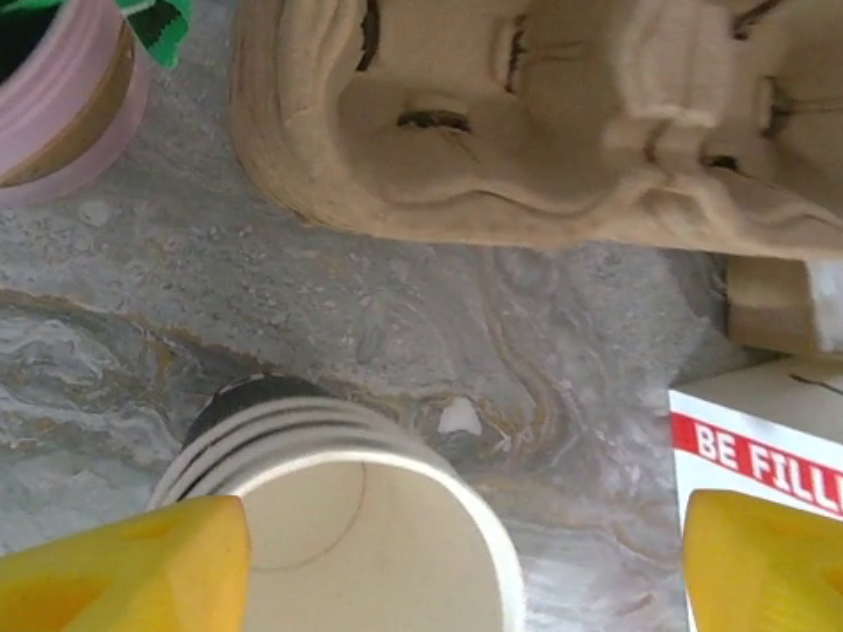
Suppose the pink cup at column 38, row 109 doesn't move. Would the gripper need to move left to come in line with it? Yes or no?
=> yes
So in this shot, is the brown pulp cup carrier at column 586, row 55 right or left of the pink cup at column 38, row 109?
=> right
